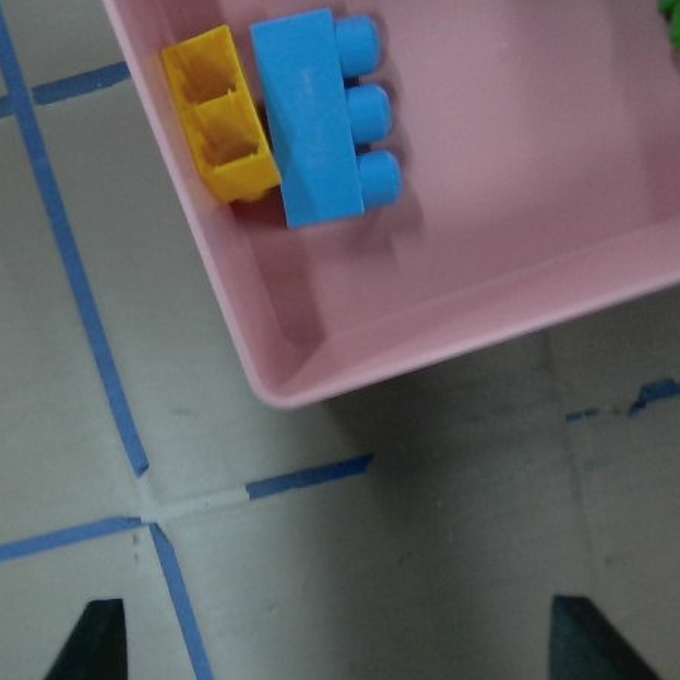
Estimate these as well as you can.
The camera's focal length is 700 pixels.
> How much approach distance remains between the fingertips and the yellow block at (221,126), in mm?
163
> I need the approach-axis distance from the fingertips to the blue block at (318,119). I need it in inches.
7
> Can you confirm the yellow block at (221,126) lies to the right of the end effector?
no
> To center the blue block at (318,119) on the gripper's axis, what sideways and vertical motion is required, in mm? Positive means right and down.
[1, -148]
